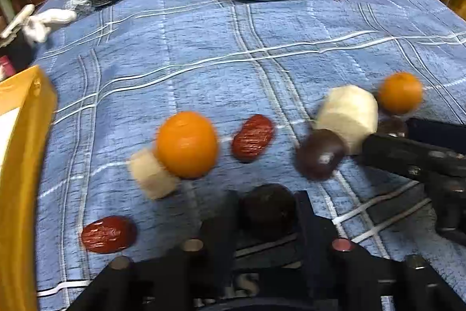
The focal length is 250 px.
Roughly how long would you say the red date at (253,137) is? approximately 0.029 m
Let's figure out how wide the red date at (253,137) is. approximately 0.017 m
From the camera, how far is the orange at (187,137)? approximately 0.118 m
